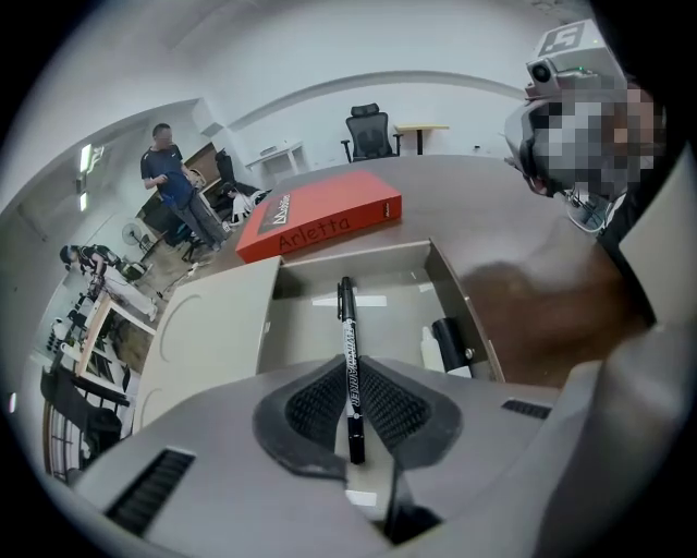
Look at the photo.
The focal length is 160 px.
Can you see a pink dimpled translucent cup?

no

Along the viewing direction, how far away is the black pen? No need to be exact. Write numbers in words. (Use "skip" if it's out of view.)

one hundred thirty-two millimetres

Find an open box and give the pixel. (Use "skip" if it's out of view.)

(358, 256)

